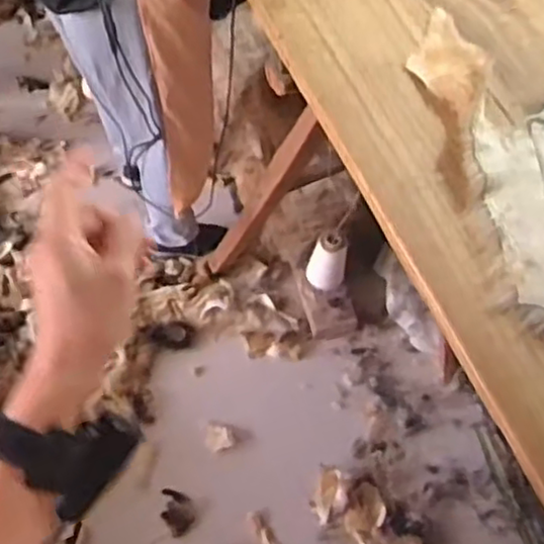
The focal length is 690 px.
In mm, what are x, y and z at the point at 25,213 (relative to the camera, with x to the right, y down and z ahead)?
(-671, -159, 1892)

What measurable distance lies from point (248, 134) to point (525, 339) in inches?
50.98

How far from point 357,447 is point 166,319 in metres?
0.545

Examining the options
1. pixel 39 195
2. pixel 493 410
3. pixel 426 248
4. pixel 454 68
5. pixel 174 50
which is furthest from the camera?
pixel 39 195

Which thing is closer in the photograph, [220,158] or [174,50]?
[174,50]

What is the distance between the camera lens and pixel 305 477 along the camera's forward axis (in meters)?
1.548

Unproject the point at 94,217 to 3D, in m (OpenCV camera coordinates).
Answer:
(-0.121, -0.037, 0.471)

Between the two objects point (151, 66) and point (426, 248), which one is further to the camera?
point (151, 66)

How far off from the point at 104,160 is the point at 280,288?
62.0 cm

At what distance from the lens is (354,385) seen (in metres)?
1.672

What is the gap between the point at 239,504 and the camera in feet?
4.918

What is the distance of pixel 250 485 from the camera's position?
4.973 ft

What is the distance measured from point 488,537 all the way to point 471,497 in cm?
8.6

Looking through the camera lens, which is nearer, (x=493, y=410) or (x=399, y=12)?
(x=493, y=410)

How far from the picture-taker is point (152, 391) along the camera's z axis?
1.627 meters

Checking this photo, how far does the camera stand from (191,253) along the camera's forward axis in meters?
1.802

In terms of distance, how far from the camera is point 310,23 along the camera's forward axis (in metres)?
0.852

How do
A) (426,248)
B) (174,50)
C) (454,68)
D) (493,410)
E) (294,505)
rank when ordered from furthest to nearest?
(294,505) > (174,50) > (454,68) > (426,248) > (493,410)

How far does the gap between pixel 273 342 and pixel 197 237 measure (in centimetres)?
33.5

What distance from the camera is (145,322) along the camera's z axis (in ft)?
5.518

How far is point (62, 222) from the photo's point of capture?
1.433ft

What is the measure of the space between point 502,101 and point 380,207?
0.765ft

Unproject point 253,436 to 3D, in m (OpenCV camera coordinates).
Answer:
(-0.041, 0.364, 1.557)
